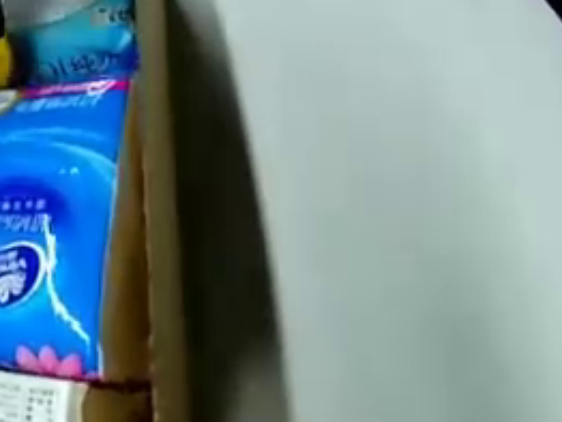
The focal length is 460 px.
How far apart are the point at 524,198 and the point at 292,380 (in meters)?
0.13

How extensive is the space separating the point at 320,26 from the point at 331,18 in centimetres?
1.0

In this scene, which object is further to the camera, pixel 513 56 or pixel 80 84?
pixel 513 56

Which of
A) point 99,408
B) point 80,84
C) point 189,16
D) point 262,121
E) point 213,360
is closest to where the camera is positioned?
point 99,408

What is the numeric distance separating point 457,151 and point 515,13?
0.14 meters

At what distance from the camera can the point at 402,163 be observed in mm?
192

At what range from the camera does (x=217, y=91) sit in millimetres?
203

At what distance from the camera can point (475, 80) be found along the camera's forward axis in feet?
0.71

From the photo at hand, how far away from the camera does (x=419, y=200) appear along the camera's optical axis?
0.607 ft

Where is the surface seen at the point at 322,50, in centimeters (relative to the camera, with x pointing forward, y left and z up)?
(21.8, -2.4, 8.0)

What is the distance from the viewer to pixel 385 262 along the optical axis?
17.3 centimetres

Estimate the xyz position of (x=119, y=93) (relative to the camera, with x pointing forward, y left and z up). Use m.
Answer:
(0.131, 0.048, 0.038)

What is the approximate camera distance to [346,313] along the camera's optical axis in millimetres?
163

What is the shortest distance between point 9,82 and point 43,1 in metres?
0.04

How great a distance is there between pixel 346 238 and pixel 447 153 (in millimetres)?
66

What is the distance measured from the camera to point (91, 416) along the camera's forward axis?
0.301 feet

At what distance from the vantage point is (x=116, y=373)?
0.335 ft

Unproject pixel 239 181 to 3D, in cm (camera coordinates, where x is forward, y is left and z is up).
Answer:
(18.4, 1.7, 1.2)

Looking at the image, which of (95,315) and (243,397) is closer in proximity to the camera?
(95,315)

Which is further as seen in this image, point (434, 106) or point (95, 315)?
point (434, 106)

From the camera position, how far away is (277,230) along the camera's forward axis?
17.6cm

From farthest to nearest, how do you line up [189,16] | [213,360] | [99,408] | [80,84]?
[189,16], [213,360], [80,84], [99,408]

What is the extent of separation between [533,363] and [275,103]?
157 mm
